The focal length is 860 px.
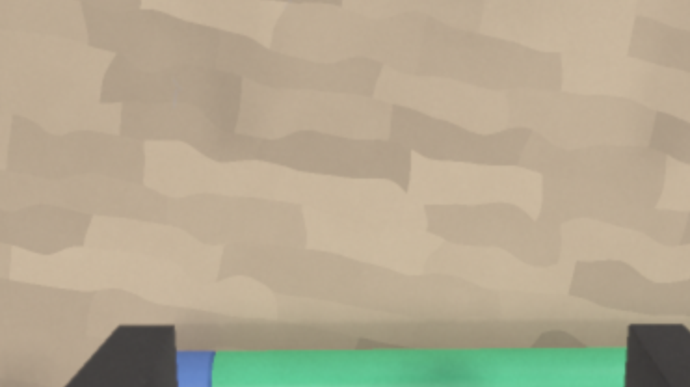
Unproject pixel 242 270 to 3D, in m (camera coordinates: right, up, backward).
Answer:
(-0.021, -0.016, -0.179)

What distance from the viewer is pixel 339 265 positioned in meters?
0.178

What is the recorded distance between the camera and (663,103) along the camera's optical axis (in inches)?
6.45

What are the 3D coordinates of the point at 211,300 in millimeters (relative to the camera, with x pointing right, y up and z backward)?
(-28, -22, -182)

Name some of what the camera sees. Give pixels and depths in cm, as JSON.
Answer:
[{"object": "pen", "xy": [437, 374], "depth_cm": 17.3}]

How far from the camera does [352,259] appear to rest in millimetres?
177

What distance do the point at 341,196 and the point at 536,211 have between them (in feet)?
0.128

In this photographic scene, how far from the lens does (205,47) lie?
0.546 ft

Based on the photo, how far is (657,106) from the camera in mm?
164

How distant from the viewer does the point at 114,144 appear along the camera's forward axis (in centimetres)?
17.3

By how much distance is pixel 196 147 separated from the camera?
172 mm

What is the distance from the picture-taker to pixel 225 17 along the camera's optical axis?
0.164 metres
